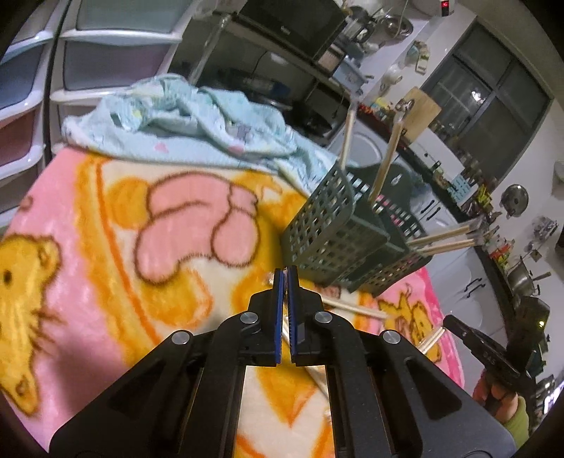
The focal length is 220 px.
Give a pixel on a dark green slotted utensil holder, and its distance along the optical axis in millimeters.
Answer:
[338, 232], 192 millimeters

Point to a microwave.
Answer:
(292, 25)

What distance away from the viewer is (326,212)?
21.3 centimetres

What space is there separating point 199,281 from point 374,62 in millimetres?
1933

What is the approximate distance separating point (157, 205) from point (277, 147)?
0.753 feet

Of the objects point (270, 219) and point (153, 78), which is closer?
point (270, 219)

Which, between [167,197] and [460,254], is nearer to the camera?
[167,197]

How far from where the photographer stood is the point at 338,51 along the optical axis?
0.72 m

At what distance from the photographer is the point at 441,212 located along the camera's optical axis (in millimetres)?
1154

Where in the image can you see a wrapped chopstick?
(285, 327)

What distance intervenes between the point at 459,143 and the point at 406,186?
75.15 inches

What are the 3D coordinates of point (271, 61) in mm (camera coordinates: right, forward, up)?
(-57, 972, 914)

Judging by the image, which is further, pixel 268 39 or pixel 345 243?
pixel 268 39

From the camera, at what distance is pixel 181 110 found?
286 millimetres

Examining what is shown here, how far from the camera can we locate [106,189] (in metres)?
0.17

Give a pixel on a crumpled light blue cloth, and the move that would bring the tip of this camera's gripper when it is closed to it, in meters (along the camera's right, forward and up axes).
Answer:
[197, 119], offset (-0.128, 0.158, 0.196)

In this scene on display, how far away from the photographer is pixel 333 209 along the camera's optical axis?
19.8 centimetres

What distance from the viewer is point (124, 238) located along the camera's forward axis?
0.525ft

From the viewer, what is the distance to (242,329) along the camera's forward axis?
0.07 metres

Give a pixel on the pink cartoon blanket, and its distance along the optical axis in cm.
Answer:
(105, 229), 15.2 cm

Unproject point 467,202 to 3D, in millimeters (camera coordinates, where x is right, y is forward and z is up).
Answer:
(1625, 1371, 196)

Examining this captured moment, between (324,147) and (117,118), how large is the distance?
1.44 meters
